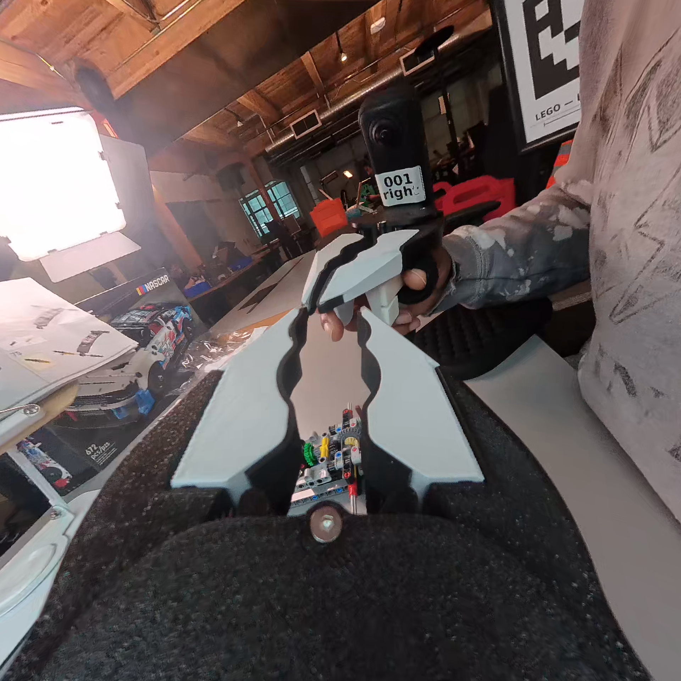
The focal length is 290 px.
depth check: the surface at <110, 174> beyond the surface at <510, 364>? Yes or no?

Yes

For this photo, is the surface at <275, 254> or the surface at <496, 450> closer to the camera?

The surface at <496, 450>

Could you work out the distance between the surface at <87, 91> and the surface at <496, 450>, in cm?

487.8 centimeters

The surface at <87, 91> is further than the surface at <388, 505> by how much, in cm?

300.2 centimeters

Camera distance of the surface at <612, 315>, in cm?

16.6 centimeters

